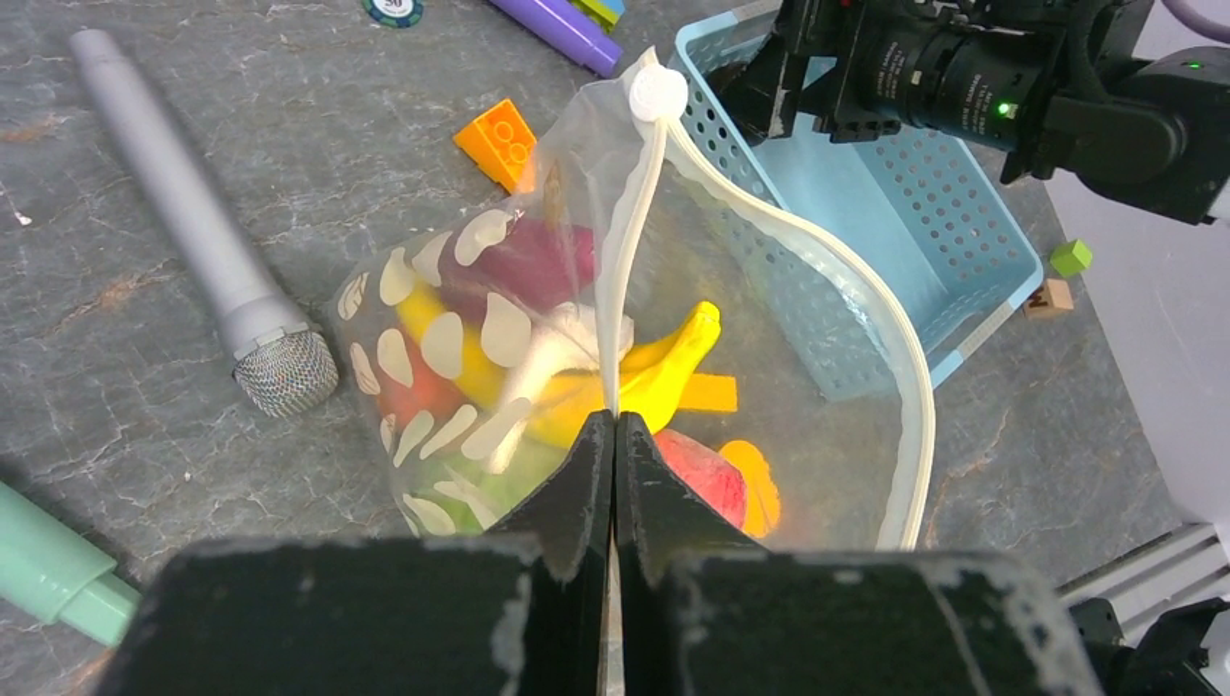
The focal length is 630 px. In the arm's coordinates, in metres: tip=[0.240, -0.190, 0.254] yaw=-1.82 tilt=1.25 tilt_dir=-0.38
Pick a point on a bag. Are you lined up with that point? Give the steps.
Bag: pixel (493, 315)
Going straight down, the gripper lands at: (461, 511)
Offset right in the picture ≈ -0.018 m, ignoring height (the point only appears right of the landing spot because of the viewpoint)
Offset up in the picture ≈ 0.053 m
Picture right, in the arm's axes = (cos(yaw), sin(yaw)) = (cos(-1.82), sin(-1.82)) = (-0.247, -0.969)
Picture up, in the arm's axes = (-sin(yaw), cos(yaw)) = (0.969, -0.247)
Move = offset right × picture right + offset up × picture up = -0.018 × (-0.247, -0.969) + 0.053 × (0.969, -0.247) = (0.056, 0.004) m
Target = tip + move = (0.240, -0.190) + (0.056, 0.004) = (0.296, -0.186) m
Distance to move = √(0.056² + 0.004²) = 0.056 m
Lined up (within 0.02 m)? 0.056 ≥ 0.02, so no
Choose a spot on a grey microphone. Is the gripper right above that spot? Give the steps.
Grey microphone: pixel (274, 347)
Going straight down, the gripper lands at: (461, 511)
Offset right in the picture ≈ -0.103 m
Offset up in the picture ≈ 0.071 m
Picture right, in the arm's axes = (cos(yaw), sin(yaw)) = (cos(-1.82), sin(-1.82)) = (-0.247, -0.969)
Picture up, in the arm's axes = (-sin(yaw), cos(yaw)) = (0.969, -0.247)
Move = offset right × picture right + offset up × picture up = -0.103 × (-0.247, -0.969) + 0.071 × (0.969, -0.247) = (0.094, 0.082) m
Target = tip + move = (0.240, -0.190) + (0.094, 0.082) = (0.334, -0.108) m
Distance to move = √(0.094² + 0.082²) = 0.125 m
Lined up (within 0.02 m)? 0.125 ≥ 0.02, so no
